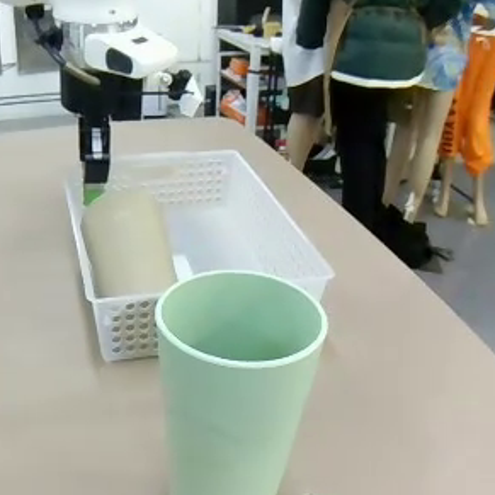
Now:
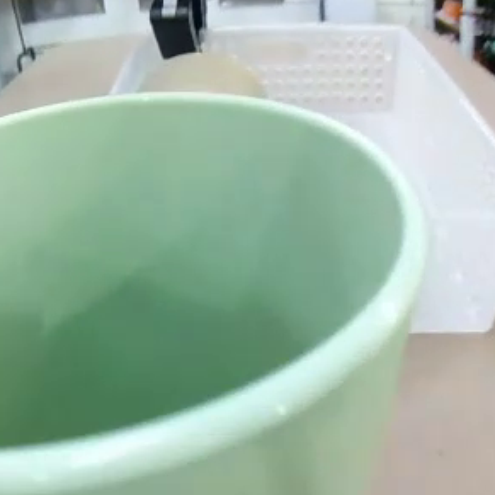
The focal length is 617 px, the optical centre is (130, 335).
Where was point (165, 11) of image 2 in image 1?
[95, 155]
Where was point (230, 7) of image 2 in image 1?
[26, 73]
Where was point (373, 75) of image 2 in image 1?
[214, 183]
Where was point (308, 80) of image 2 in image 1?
[172, 189]
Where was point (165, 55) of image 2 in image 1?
[85, 182]
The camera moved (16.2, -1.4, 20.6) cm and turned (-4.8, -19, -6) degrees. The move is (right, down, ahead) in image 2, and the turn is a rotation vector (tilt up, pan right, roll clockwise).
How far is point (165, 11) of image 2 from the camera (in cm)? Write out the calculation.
In image 1: (95, 155)
Lens distortion: too large to triangulate
Depth ~ 37.2 cm
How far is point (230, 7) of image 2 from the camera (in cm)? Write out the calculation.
In image 1: (26, 73)
Lens distortion: too large to triangulate
Depth ~ 345.2 cm
